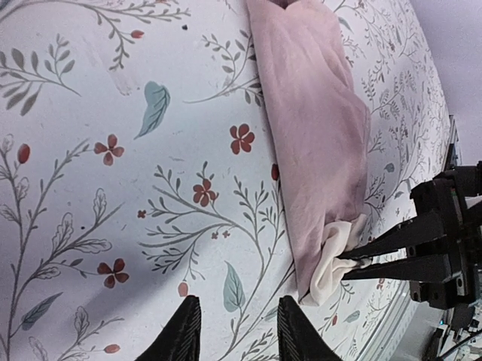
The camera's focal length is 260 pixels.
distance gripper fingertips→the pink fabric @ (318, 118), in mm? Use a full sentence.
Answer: From the end effector fingertips to the pink fabric @ (318, 118) it is 127 mm.
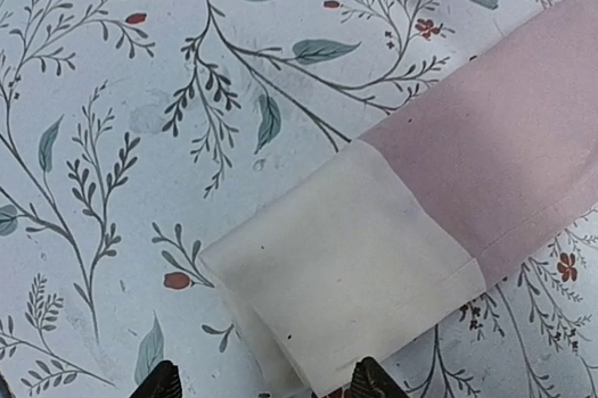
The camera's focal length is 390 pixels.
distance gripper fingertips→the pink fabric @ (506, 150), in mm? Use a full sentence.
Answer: From the end effector fingertips to the pink fabric @ (506, 150) it is 134 mm.
